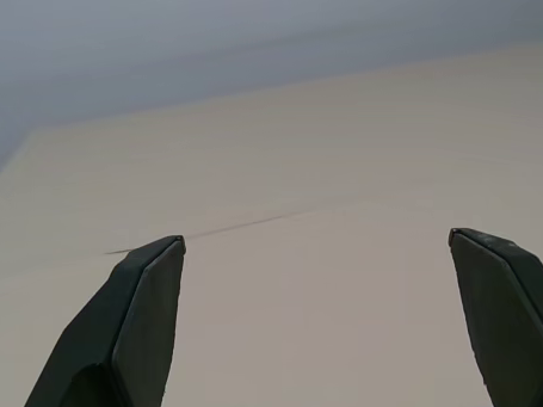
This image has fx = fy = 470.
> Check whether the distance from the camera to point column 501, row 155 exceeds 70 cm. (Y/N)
N
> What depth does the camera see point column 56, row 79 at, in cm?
92.5
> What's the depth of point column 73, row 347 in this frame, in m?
0.077
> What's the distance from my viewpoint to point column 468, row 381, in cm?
26.3
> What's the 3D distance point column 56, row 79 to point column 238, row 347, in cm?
80.0
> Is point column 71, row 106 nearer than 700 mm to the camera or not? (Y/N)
N
